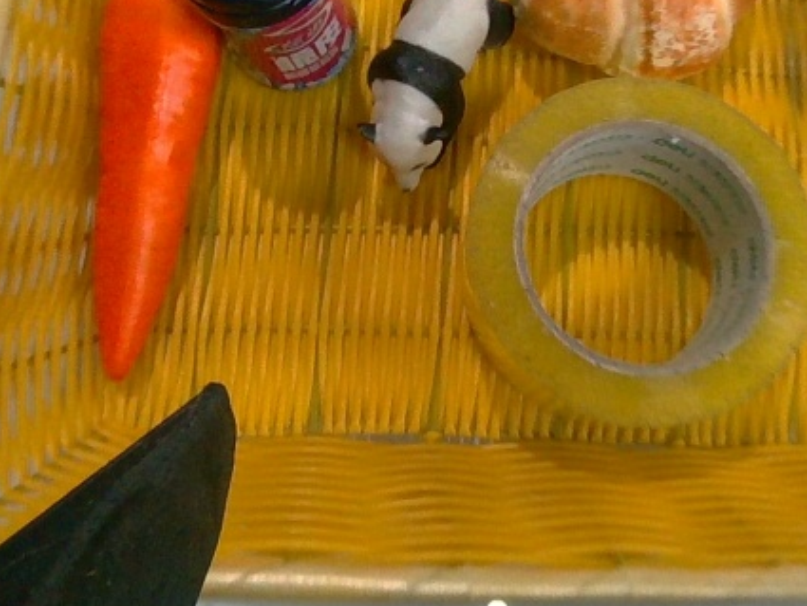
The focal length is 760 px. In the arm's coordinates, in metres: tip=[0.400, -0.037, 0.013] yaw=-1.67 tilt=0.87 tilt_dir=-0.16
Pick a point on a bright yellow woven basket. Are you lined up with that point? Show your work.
Bright yellow woven basket: pixel (331, 344)
Going straight down, the gripper lands at: (452, 478)
Error right in the picture ≈ -0.042 m
Error up in the picture ≈ 0.046 m
Picture right, in the arm's axes = (cos(yaw), sin(yaw)) = (cos(-1.67), sin(-1.67)) = (-0.099, -0.995)
Picture up, in the arm's axes = (-sin(yaw), cos(yaw)) = (0.995, -0.099)
Move = error right × picture right + error up × picture up = -0.042 × (-0.099, -0.995) + 0.046 × (0.995, -0.099) = (0.050, 0.037) m
Goal = tip + move = (0.400, -0.037) + (0.050, 0.037) = (0.450, 0.000) m
Length of the move = √(0.050² + 0.037²) = 0.062 m
Lined up (within 0.02 m)? 0.062 ≥ 0.02, so no
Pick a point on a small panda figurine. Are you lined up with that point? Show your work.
Small panda figurine: pixel (424, 76)
Going straight down, the gripper lands at: (452, 478)
Error right in the picture ≈ -0.013 m
Error up in the picture ≈ 0.121 m
Picture right, in the arm's axes = (cos(yaw), sin(yaw)) = (cos(-1.67), sin(-1.67)) = (-0.099, -0.995)
Picture up, in the arm's axes = (-sin(yaw), cos(yaw)) = (0.995, -0.099)
Move = error right × picture right + error up × picture up = -0.013 × (-0.099, -0.995) + 0.121 × (0.995, -0.099) = (0.122, 0.001) m
Goal = tip + move = (0.400, -0.037) + (0.122, 0.001) = (0.522, -0.036) m
Length of the move = √(0.122² + 0.001²) = 0.122 m
Lined up (within 0.02 m)? 0.122 ≥ 0.02, so no
